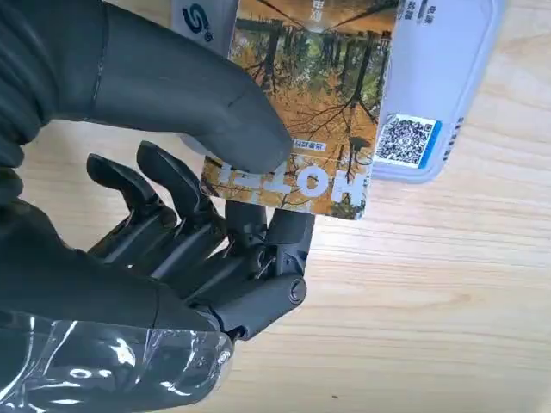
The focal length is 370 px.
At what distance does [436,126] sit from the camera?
0.159 meters

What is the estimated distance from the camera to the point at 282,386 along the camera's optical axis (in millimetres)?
292

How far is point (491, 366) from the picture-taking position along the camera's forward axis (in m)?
0.281

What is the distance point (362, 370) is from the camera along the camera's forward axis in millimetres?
282

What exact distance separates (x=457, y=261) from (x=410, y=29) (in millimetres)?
145

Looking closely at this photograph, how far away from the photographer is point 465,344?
26.6 centimetres

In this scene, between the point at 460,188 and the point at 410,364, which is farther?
the point at 410,364

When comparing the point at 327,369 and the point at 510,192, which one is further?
the point at 327,369

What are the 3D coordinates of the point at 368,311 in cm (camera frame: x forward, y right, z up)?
(24.8, 6.3, -7.1)

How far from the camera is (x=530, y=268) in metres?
0.230

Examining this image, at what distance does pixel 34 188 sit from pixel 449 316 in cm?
26.8

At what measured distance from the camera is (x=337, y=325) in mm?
255

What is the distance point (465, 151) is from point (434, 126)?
0.042 m

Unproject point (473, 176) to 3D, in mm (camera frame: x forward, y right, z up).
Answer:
(197, 106, 16)

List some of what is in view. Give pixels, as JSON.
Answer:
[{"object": "card", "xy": [303, 111]}]

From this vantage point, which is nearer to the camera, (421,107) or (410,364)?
(421,107)

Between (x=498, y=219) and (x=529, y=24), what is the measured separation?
102 mm

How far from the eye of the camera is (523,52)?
165 mm
